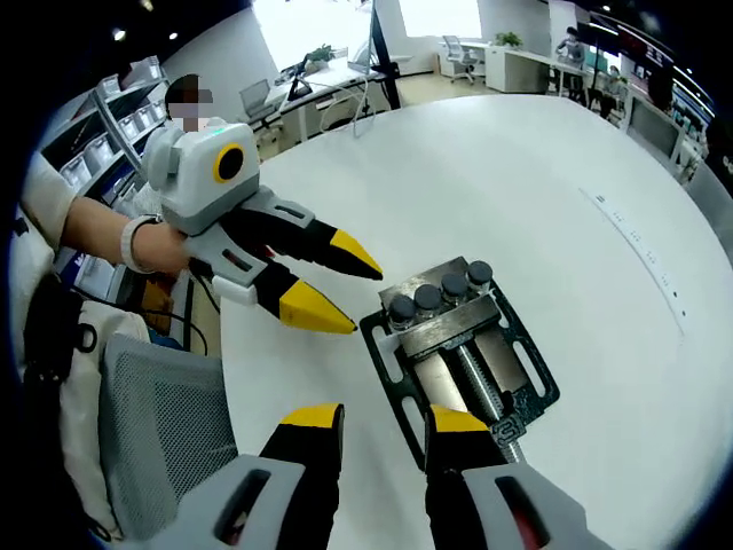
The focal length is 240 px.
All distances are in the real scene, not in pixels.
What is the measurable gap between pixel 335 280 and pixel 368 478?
0.683 feet

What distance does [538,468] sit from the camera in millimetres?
133

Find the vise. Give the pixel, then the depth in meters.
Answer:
[392, 361], 0.212 meters

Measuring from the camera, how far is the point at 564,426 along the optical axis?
144 millimetres

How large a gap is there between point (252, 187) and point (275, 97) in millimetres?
1988

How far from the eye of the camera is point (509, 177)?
0.30 m

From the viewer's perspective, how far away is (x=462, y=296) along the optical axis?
0.550 ft

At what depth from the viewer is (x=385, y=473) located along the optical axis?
16.4cm

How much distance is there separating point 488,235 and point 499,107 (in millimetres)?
507

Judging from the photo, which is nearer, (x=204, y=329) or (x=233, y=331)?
(x=233, y=331)

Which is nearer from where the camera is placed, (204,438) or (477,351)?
(477,351)

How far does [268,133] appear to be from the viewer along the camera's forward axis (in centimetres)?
288.0

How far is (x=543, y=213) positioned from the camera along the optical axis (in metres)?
0.26

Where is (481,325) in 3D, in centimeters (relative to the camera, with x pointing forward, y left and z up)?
(17.2, -7.8, -2.7)

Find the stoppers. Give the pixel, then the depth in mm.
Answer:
(430, 296), 167 mm

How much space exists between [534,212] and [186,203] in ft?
1.19

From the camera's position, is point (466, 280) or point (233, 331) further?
point (233, 331)

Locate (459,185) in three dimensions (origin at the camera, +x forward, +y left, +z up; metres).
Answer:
(0.310, -0.116, 0.151)

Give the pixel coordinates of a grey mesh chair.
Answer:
(155, 429)

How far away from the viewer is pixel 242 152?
126 millimetres
